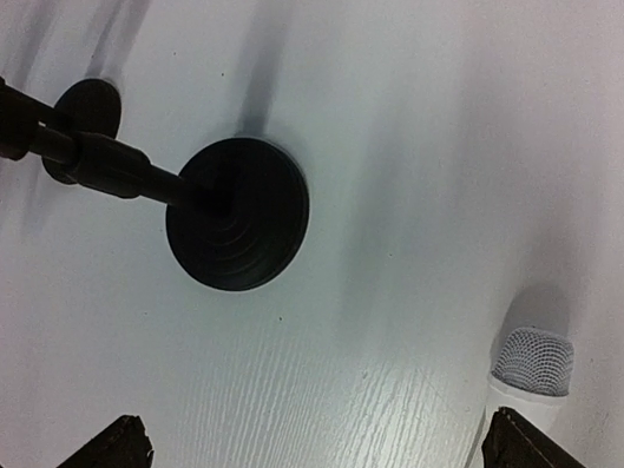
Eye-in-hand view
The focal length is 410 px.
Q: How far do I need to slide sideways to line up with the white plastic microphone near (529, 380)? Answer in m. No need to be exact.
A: About 0.11 metres right.
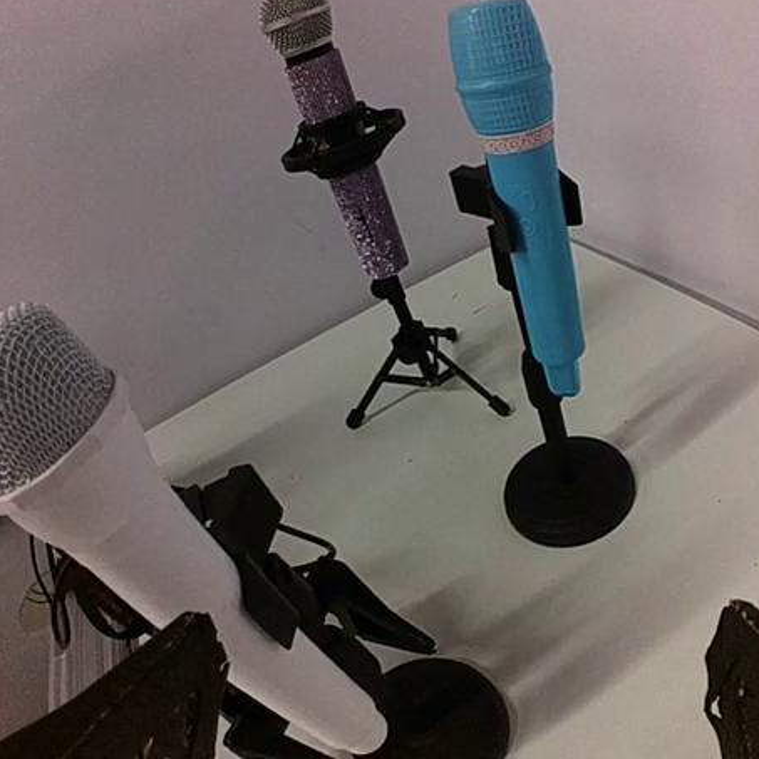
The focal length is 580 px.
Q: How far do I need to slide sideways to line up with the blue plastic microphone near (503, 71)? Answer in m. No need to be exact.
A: About 0.02 metres right.
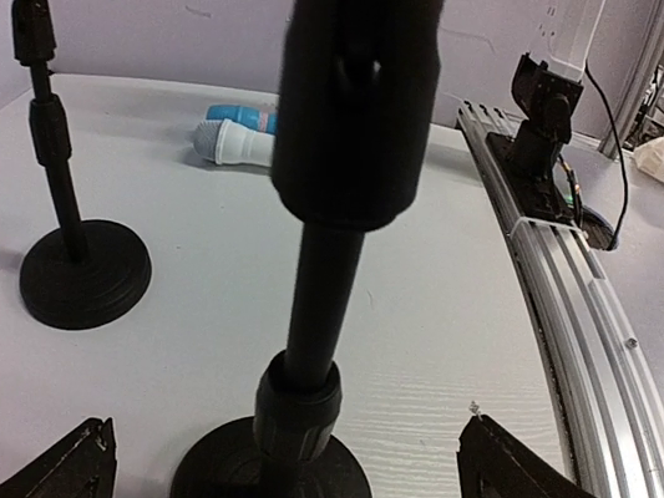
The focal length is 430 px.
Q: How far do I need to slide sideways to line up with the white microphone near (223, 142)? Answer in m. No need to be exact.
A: About 0.07 metres left.
